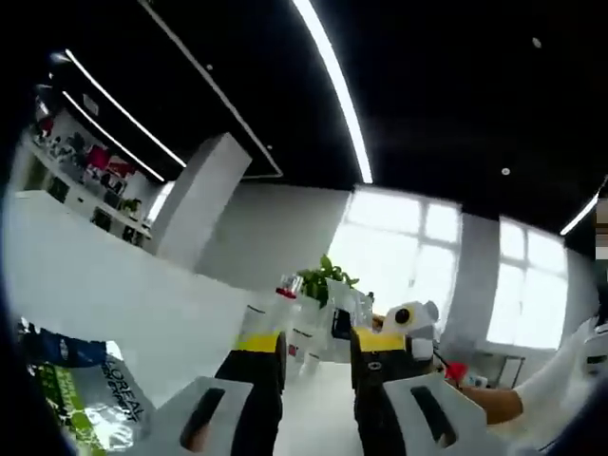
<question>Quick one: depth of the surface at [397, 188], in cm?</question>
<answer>280.3 centimeters</answer>
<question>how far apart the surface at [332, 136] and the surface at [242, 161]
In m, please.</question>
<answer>1.444 meters</answer>
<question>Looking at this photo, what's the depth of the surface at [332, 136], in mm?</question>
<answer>2357 millimeters</answer>
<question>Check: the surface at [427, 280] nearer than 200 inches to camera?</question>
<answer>Yes</answer>
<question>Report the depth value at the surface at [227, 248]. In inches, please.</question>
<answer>126.9 inches</answer>
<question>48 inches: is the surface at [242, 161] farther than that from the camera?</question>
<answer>Yes</answer>
